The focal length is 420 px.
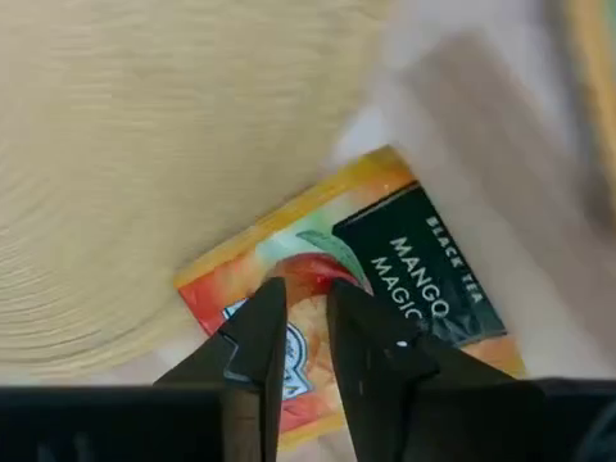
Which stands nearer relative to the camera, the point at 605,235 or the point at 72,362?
the point at 605,235

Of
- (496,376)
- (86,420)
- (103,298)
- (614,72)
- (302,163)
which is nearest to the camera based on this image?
(86,420)

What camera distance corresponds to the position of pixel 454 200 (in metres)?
0.103

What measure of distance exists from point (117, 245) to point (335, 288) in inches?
2.96

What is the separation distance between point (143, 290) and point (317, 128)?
7.8cm

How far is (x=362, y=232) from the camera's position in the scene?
0.106 metres

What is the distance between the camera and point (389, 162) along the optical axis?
0.336 feet

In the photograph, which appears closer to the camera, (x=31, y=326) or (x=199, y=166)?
(x=199, y=166)

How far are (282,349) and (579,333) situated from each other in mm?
71

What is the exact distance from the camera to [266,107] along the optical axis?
0.107m

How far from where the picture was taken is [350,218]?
0.106 meters

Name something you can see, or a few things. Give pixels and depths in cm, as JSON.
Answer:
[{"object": "flat orange-and-dark-green paper sachet", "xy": [389, 247], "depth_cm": 10.5}]

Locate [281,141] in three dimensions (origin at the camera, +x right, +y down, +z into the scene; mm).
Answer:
(-7, -23, 108)

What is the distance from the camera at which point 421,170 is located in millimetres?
103

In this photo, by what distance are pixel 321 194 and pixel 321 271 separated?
20 mm

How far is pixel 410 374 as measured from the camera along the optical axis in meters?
0.063

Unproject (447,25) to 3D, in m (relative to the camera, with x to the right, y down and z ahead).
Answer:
(0.030, -0.045, 0.093)

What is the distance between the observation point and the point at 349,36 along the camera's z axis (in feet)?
0.321
